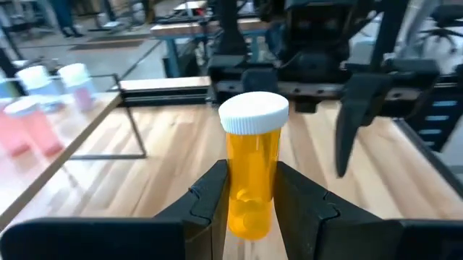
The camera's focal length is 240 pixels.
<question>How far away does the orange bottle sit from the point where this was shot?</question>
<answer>About 9.4cm.</answer>
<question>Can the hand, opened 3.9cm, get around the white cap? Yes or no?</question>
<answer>Yes.</answer>
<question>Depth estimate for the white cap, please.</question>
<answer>About 8.4cm.</answer>
